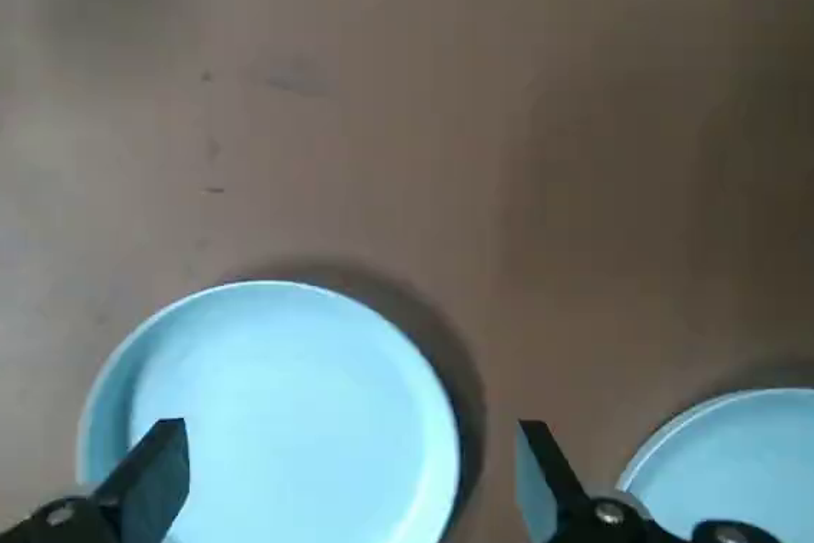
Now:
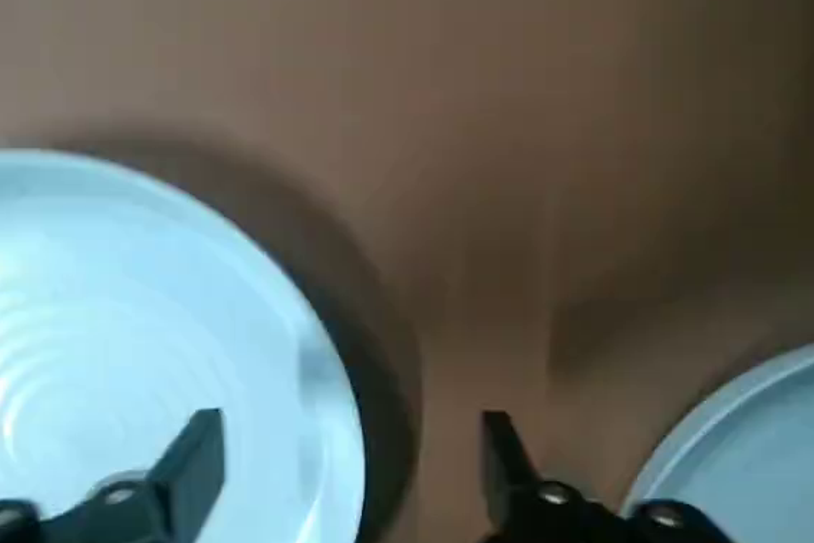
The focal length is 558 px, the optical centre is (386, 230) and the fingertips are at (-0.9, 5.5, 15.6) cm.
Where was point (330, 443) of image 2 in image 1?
[432, 447]
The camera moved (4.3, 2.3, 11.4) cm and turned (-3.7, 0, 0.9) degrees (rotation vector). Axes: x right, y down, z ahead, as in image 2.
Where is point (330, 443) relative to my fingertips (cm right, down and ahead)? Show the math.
Same point in image 1: (432, 447)
Lens distortion: small
Corrected for the turn = (432, 447) rotated by (3.7, 0, -0.9) degrees = (434, 406)
Shift in x = 434 − 330 = 104 px
Pixels from centre = 434 − 386 = 48 px
Depth = (focal length × move right − pixels from centre × move ahead) / shift = (558 × 4.3 − 48 × 11.4) / 104 = (2399.4 − 547.2) / 104 = 1852.2 / 104 = 17.8 cm
Right of the camera = (x − centre x) × depth / focal length = (330 − 386) × 17.8 / 558 = -1.8 cm
Down from the camera = (y − centre y) × depth / focal length = (443 − 230) × 17.8 / 558 = 6.8 cm
Offset = (right, down, depth) − fingertips = (-1.8, 6.8, 17.8) − (-0.9, 5.5, 15.6) = (-0.9, 1.3, 2.2) cm
Between the fingers? no
